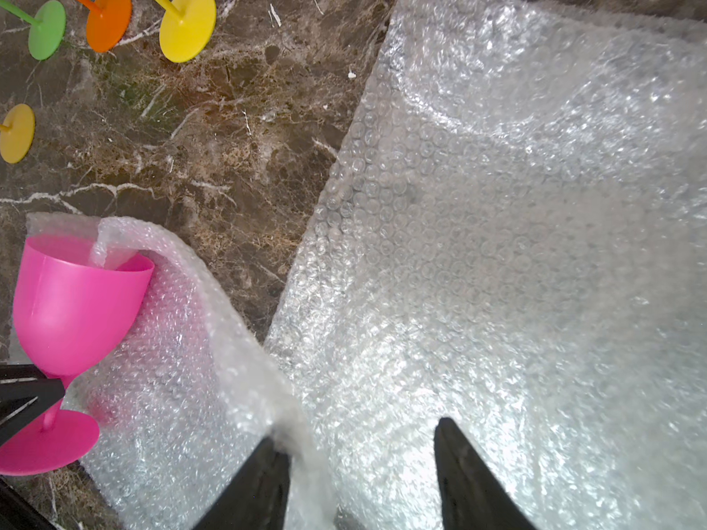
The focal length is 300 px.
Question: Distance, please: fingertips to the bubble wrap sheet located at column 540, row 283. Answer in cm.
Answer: 13.1

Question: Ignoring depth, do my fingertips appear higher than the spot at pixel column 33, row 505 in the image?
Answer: yes

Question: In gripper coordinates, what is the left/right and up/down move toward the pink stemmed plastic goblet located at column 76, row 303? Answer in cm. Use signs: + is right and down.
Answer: [-21.9, 3.9]

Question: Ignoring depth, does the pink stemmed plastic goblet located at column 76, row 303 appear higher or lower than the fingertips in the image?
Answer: higher

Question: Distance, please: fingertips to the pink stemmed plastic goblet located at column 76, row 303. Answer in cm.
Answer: 25.7

